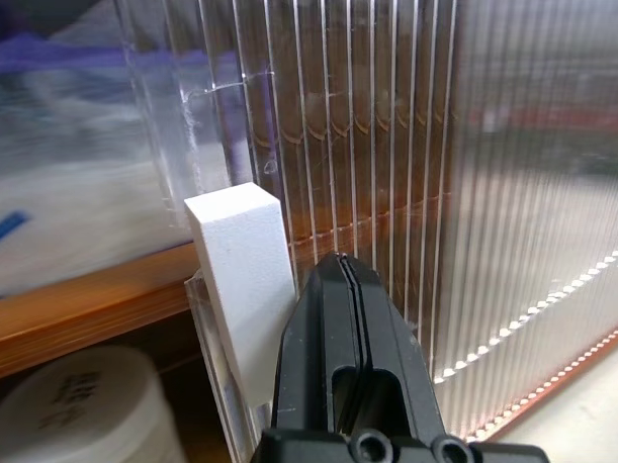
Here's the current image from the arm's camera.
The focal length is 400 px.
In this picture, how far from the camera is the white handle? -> About 8.4 cm
